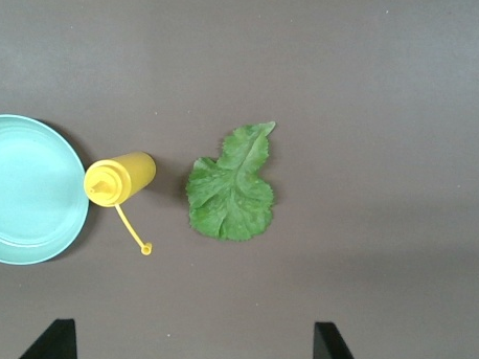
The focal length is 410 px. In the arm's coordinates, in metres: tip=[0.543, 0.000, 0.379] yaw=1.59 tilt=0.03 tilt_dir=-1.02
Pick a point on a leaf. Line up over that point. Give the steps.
Leaf: pixel (230, 200)
Where the gripper would land: (222, 191)
Offset right in the image ≈ 0.010 m
Offset up in the image ≈ -0.012 m
Image right, in the arm's axes = (cos(yaw), sin(yaw)) = (cos(1.59), sin(1.59)) = (-0.019, 1.000)
Image up, in the arm's axes = (-sin(yaw), cos(yaw)) = (-1.000, -0.019)
Move = offset right × image right + offset up × image up = 0.010 × (-0.019, 1.000) + (-0.012) × (-1.000, -0.019) = (0.012, 0.010) m
Goal = tip + move = (0.543, 0.000) + (0.012, 0.010) = (0.555, 0.010) m
Length of the move = √(0.012² + 0.010²) = 0.016 m
Lined up before moving (within 0.02 m)? 0.016 < 0.02, so yes
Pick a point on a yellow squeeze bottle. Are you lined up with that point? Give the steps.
Yellow squeeze bottle: pixel (114, 179)
Where the gripper would land: (222, 191)
Offset right in the image ≈ -0.099 m
Offset up in the image ≈ 0.035 m
Image right, in the arm's axes = (cos(yaw), sin(yaw)) = (cos(1.59), sin(1.59)) = (-0.019, 1.000)
Image up, in the arm's axes = (-sin(yaw), cos(yaw)) = (-1.000, -0.019)
Move = offset right × image right + offset up × image up = -0.099 × (-0.019, 1.000) + 0.035 × (-1.000, -0.019) = (-0.033, -0.100) m
Goal = tip + move = (0.543, 0.000) + (-0.033, -0.100) = (0.510, -0.100) m
Length of the move = √((-0.033)² + (-0.100)²) = 0.105 m
Lined up (within 0.02 m)? 0.105 ≥ 0.02, so no
